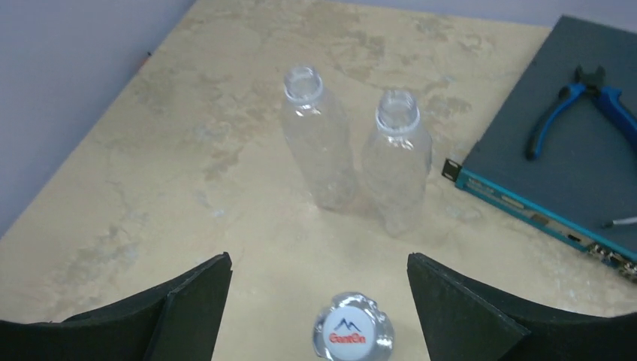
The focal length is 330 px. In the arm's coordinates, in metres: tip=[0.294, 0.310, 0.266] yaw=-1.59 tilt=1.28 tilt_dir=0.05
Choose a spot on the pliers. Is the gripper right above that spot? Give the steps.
Pliers: at (587, 86)
Spot straight below the gripper: (343, 299)
Offset right in the picture ≈ 0.280 m
Offset up in the picture ≈ 0.242 m
Picture right, in the arm's axes = (cos(yaw), sin(yaw)) = (cos(-1.59), sin(-1.59)) = (-0.019, -1.000)
Picture up, in the arm's axes = (-sin(yaw), cos(yaw)) = (1.000, -0.019)
Move = offset right × picture right + offset up × picture up = 0.280 × (-0.019, -1.000) + 0.242 × (1.000, -0.019) = (0.237, -0.285) m
New position = tip + move = (0.294, 0.310) + (0.237, -0.285) = (0.531, 0.025) m
Length of the move = √(0.237² + (-0.285)²) = 0.371 m
Lined up (within 0.02 m)? 0.371 ≥ 0.02, so no
